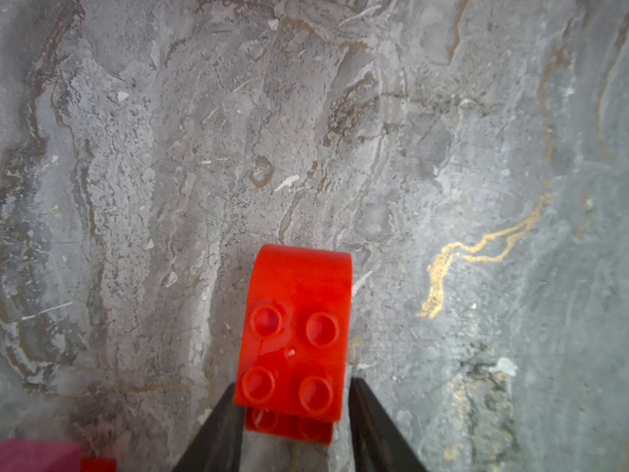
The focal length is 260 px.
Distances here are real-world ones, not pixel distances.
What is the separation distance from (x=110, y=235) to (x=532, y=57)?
214mm

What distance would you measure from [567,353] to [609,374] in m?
0.02

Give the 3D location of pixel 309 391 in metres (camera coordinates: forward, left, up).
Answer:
(0.072, 0.002, -0.040)

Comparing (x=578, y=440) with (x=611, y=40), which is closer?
(x=578, y=440)

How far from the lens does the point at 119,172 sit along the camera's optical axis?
0.13 m

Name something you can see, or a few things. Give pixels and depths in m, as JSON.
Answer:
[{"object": "red lego brick", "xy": [294, 327], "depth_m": 0.075}]

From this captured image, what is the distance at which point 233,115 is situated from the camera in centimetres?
13.0

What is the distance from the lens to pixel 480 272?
0.383 feet

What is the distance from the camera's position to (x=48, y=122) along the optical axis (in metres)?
0.13

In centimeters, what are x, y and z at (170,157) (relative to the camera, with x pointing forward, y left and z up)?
(12.7, 7.1, 3.6)

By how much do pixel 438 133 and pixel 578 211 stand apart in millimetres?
65

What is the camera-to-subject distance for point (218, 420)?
71 millimetres

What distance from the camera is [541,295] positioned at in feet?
0.38

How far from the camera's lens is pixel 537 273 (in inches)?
4.59

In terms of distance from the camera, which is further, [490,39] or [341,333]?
[490,39]

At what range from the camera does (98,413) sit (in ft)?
0.36

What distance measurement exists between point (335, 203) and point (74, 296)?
0.423ft

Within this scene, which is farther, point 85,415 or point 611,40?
point 611,40
